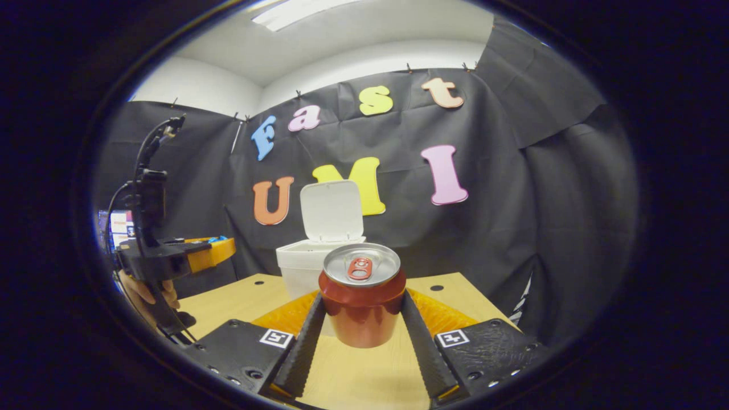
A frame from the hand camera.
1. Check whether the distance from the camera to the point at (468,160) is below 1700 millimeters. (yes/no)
Yes
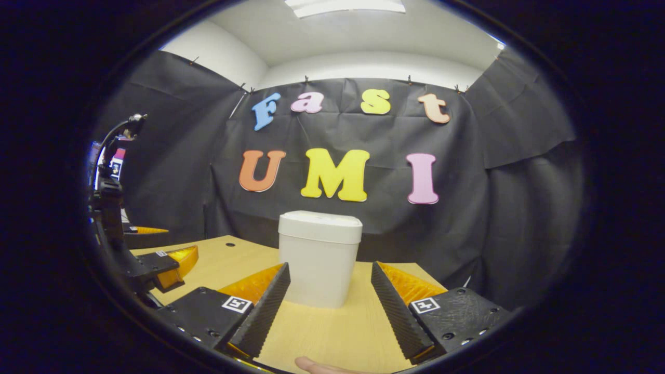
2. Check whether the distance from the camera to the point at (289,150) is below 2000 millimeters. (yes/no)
Yes
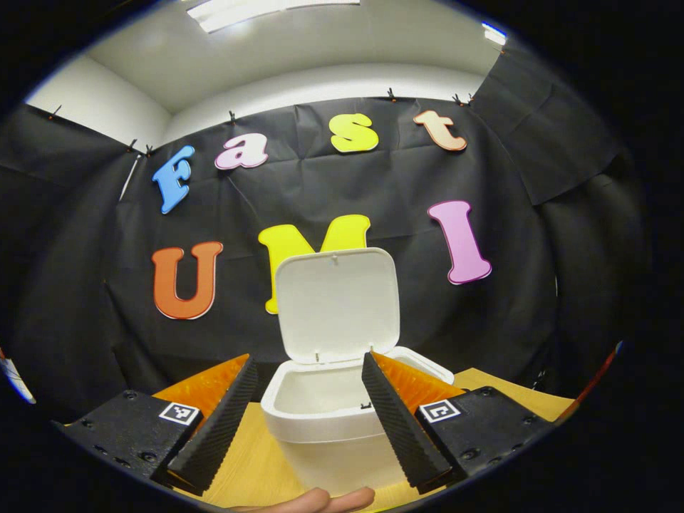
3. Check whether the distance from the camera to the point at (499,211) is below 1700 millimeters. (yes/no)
Yes
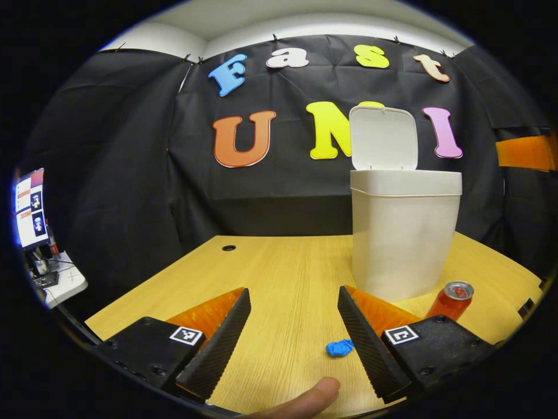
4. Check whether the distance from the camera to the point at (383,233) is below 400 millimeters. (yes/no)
Yes
